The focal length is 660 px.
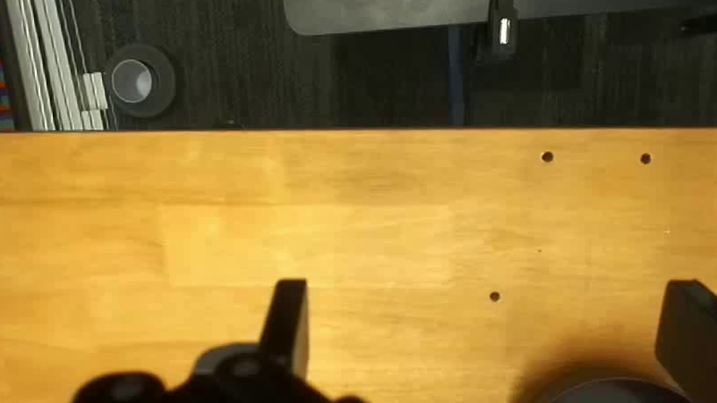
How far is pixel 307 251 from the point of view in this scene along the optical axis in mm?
601

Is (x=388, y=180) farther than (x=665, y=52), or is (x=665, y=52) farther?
(x=665, y=52)

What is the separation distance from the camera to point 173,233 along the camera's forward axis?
613 millimetres

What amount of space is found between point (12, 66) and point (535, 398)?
101.9 cm

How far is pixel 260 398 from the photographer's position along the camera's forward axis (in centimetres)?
10.5

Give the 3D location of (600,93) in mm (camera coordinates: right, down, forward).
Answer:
(477, -213, 1304)

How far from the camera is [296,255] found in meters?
0.603

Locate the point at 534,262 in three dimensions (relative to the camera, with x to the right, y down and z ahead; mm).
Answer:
(157, 54, 579)

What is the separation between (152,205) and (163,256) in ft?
0.164

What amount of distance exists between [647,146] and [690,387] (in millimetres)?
448

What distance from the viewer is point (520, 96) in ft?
4.335

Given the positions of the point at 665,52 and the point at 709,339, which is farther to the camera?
the point at 665,52

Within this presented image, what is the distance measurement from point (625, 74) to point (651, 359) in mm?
849

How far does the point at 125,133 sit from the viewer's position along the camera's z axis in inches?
23.81

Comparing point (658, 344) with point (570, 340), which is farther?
point (570, 340)

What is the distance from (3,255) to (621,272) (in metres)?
0.578

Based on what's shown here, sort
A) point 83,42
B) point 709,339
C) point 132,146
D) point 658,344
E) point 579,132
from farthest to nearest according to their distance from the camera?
point 83,42, point 132,146, point 579,132, point 658,344, point 709,339

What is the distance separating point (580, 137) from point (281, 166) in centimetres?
25.9

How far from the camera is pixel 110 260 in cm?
62.6

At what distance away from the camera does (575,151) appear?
557mm

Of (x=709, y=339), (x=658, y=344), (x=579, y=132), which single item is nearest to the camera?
(x=709, y=339)

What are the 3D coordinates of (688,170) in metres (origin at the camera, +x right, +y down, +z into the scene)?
(0.276, -0.026, 0.549)

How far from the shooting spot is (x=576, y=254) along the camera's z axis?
57.3cm
